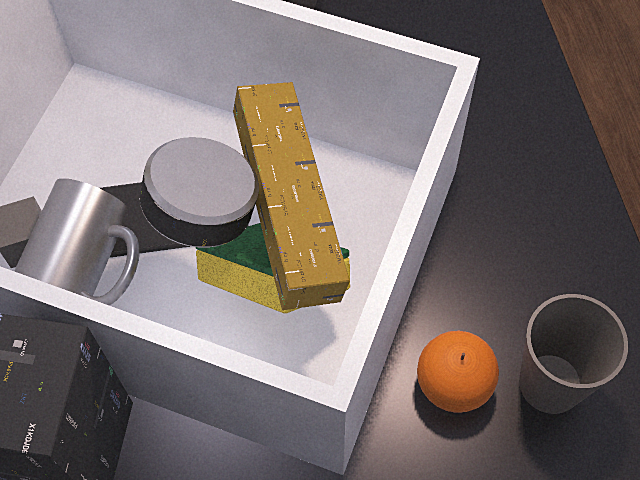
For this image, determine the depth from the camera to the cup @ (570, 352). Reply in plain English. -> Depth: 0.812 m.
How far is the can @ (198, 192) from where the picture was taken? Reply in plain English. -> Around 0.712 m.
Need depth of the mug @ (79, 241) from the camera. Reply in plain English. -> About 0.795 m.
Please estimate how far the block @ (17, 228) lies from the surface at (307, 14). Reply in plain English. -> Roughly 0.306 m in a straight line.
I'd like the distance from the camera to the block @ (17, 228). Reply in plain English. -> It's roughly 0.843 m from the lens.
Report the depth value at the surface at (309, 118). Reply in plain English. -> Approximately 0.900 m.
